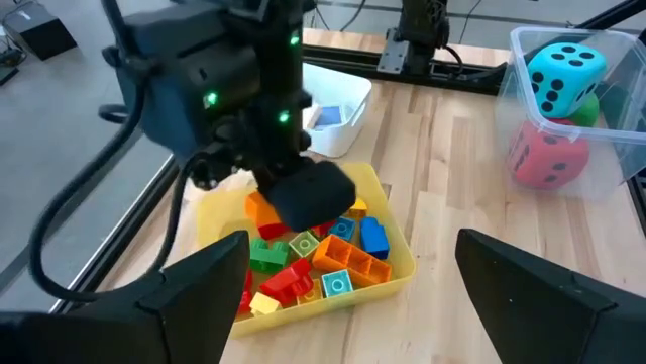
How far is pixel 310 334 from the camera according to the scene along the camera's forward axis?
0.40 meters

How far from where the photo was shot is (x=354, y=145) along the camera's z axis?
1.970 ft

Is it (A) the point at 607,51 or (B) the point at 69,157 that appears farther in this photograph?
(B) the point at 69,157

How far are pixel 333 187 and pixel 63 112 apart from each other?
8.656 ft

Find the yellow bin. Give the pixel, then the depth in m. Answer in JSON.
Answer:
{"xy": [398, 265], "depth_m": 0.424}

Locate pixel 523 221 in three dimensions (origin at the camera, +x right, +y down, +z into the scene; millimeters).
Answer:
(297, 55, 487)

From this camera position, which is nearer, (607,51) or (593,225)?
(593,225)

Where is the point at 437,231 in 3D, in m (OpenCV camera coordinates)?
(0.166, 0.068, 0.484)

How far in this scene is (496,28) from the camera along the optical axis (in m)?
2.61

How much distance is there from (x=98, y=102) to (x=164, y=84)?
8.382 ft

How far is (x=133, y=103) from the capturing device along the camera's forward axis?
18.4cm

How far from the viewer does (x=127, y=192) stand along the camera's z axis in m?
1.72

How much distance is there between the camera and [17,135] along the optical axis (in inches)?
80.48

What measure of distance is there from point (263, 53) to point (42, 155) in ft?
7.80

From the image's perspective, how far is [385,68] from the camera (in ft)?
2.32

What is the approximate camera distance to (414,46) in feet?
2.15

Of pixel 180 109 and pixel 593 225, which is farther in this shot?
pixel 593 225

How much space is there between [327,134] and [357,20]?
2573mm
